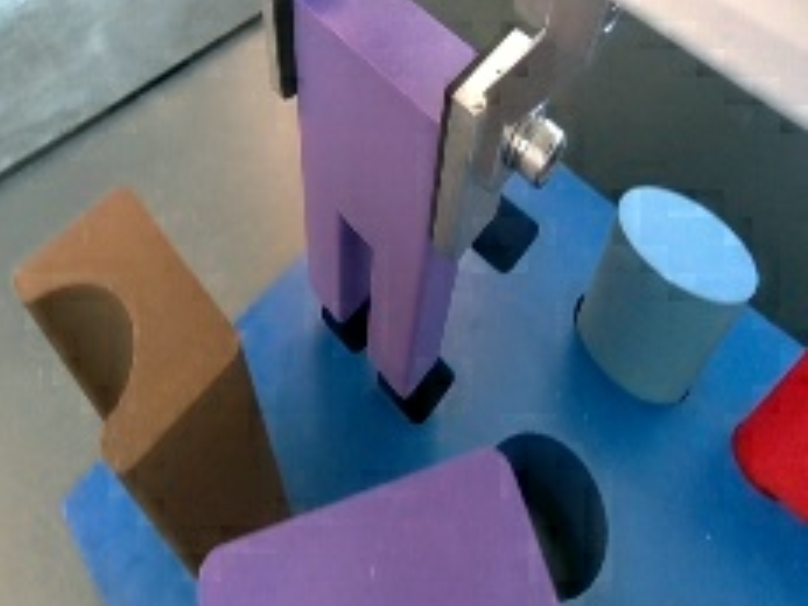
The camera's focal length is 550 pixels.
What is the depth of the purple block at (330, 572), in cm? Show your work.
Actual size ~ 5.3 cm
Edges: (201, 572), (547, 572)
Size in pixels = 547 - 201 = 346 px
Distance from the camera = focal length * actual size / size in pixels = 550 * 5.3 / 346 = 8.4 cm
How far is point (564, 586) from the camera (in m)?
0.209
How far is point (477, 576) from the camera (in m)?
0.082
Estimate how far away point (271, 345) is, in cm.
22.2
